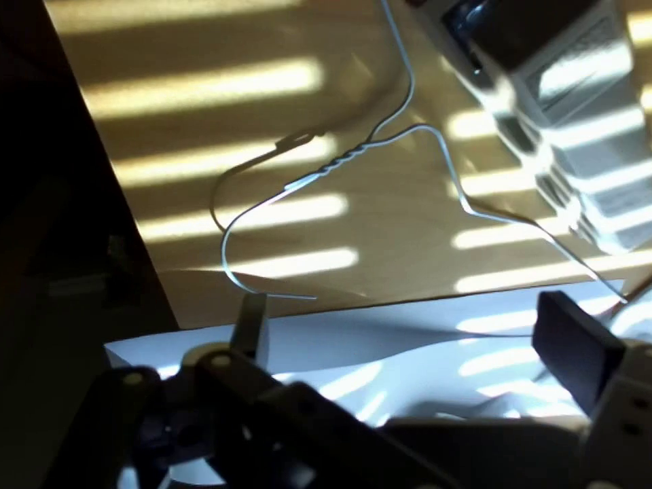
the spot at pixel (249, 48) range from camera (inches) = 7.2
viewer distance to the spot at pixel (135, 31) (inches) = 6.9
the spot at pixel (60, 324) depth (from camera) (inches) = 40.2
distance camera to the spot at pixel (603, 214) (inches) = 7.2
